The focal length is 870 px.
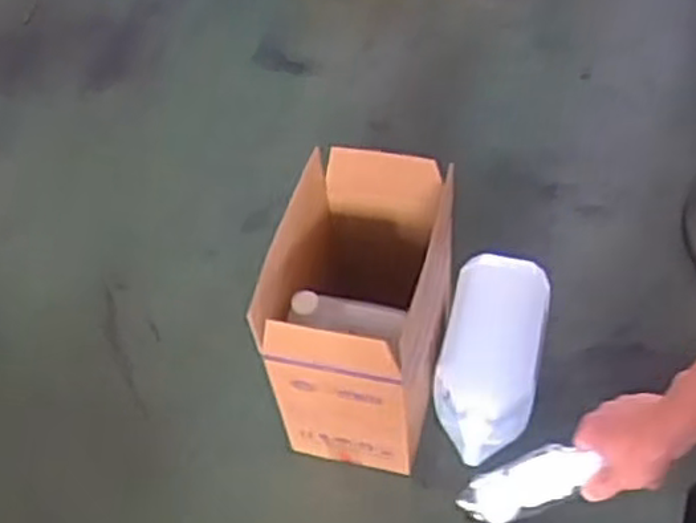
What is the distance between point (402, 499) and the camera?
62.11 inches

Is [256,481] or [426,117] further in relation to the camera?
[426,117]

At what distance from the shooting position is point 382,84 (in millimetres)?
2066

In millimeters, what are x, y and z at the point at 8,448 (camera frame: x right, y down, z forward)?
(-605, 332, 1554)

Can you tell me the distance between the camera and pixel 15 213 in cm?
218.8

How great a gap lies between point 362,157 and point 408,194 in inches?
4.55

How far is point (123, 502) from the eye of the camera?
156.8 cm

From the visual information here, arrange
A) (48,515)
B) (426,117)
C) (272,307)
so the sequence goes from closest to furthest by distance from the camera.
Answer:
(272,307)
(48,515)
(426,117)

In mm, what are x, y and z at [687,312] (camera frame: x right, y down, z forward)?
(657, 99, 1685)

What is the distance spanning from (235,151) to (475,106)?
2.004 feet

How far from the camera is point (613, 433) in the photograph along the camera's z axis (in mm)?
740

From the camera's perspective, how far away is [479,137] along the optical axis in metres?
2.003

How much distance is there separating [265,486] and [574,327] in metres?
0.657

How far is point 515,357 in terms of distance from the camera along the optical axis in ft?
4.877

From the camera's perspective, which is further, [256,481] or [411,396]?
[256,481]

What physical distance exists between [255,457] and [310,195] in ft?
1.696

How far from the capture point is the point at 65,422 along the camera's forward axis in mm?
1586

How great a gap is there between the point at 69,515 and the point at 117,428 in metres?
0.170

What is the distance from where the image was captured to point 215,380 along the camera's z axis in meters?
1.672

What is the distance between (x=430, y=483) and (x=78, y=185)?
1214mm

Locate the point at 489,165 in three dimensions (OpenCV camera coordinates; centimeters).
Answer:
(31.9, -21.6, 196.0)

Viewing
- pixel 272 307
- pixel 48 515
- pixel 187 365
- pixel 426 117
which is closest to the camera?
pixel 272 307

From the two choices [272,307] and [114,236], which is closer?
[272,307]
